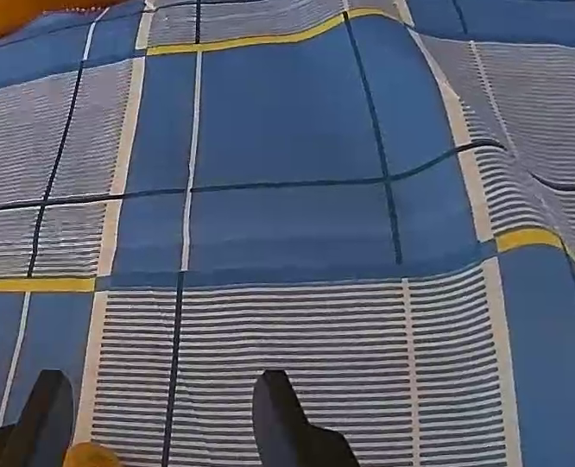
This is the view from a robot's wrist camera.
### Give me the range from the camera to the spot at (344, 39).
~288 mm

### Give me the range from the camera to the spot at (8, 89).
~314 mm

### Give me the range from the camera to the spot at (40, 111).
~297 mm

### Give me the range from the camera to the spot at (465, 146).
~224 mm

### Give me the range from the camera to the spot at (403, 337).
~207 mm

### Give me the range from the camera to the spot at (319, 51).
~289 mm

